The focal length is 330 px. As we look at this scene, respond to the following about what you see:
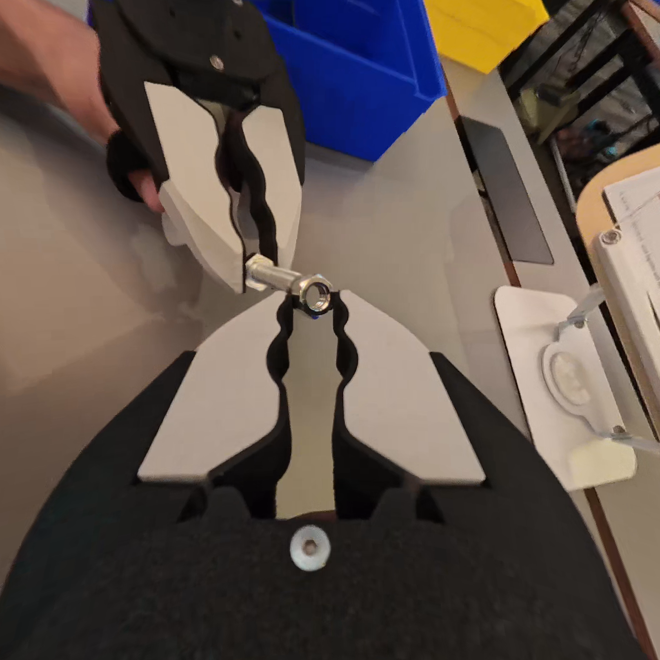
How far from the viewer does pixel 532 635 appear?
0.144 feet

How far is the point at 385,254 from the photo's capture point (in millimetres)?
354

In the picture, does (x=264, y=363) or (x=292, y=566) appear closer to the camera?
(x=292, y=566)

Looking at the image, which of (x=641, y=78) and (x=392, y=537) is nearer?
(x=392, y=537)

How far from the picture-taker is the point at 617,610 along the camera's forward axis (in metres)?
0.050

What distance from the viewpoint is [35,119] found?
0.237 m

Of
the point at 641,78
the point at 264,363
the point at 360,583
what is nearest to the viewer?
the point at 360,583

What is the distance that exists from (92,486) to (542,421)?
41.5cm

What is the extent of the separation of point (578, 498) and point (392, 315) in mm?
272

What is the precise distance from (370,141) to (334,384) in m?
0.266

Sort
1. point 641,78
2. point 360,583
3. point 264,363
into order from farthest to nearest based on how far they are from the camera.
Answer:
1. point 641,78
2. point 264,363
3. point 360,583

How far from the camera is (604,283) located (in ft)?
0.956

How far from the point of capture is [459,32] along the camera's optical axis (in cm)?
51.5

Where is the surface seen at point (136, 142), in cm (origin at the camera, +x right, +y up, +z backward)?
(-7.8, 7.6, -12.6)

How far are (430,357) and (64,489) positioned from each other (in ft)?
0.287

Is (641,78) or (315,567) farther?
(641,78)

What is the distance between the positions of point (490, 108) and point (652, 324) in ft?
1.596

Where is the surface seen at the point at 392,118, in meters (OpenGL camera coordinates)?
(0.061, 0.212, -0.325)

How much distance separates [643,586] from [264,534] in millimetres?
500

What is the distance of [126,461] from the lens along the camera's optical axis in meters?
0.064

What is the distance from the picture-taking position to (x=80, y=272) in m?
0.220

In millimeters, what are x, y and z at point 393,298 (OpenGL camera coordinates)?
(63, 32, -338)

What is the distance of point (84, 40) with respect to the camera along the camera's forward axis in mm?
172
